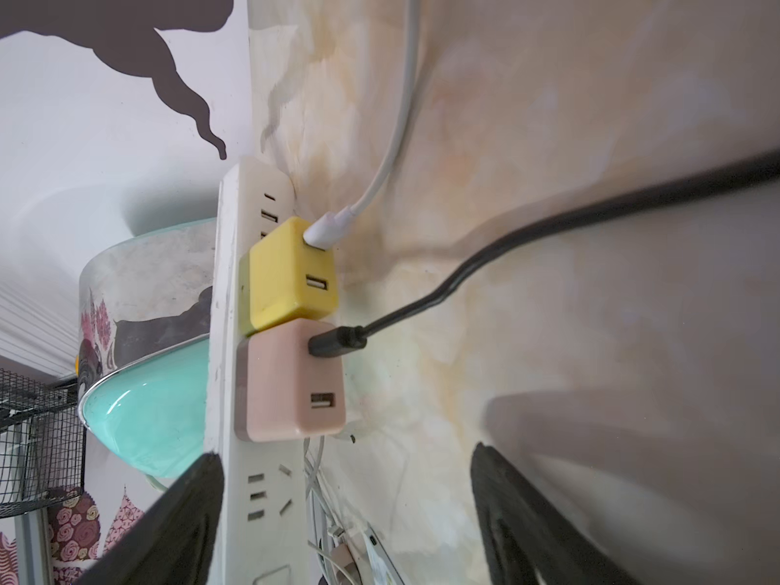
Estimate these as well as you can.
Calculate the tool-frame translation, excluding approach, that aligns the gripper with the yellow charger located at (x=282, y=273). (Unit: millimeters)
24 mm left and 35 mm up
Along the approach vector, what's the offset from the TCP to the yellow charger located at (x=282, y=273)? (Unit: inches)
About 1.9 in
